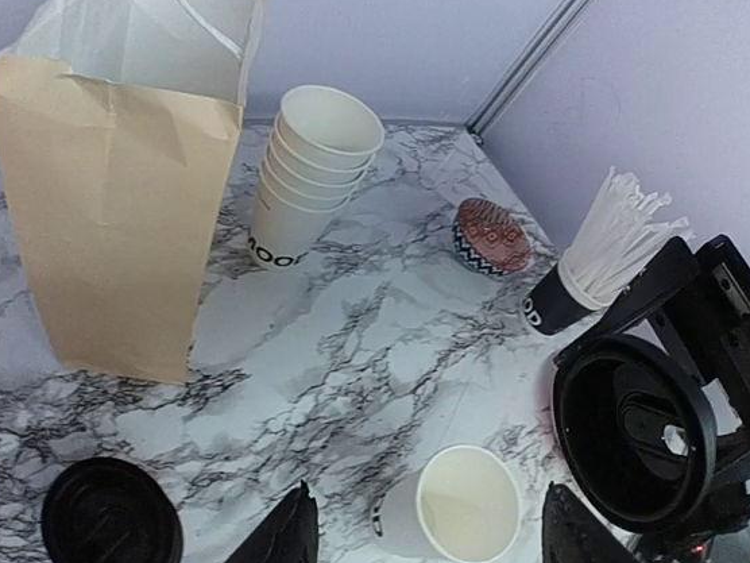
> Right or left: which way to slide the gripper toward the cup located at (453, 511)?
right
> In gripper-forward terms, how far away is the cup located at (453, 511) from the tips in centimetres?
16.1
> Which way to the brown paper bag located at (115, 169) from the tool tip, left or right?
left
> How far left/right must the TCP travel to sit in line with the black lid located at (112, 533) in centimetres?
19.2 left
> how far up or down should you move the gripper, in its own frame, to line up on the brown paper bag located at (115, 169) in centimetres?
6.1 up
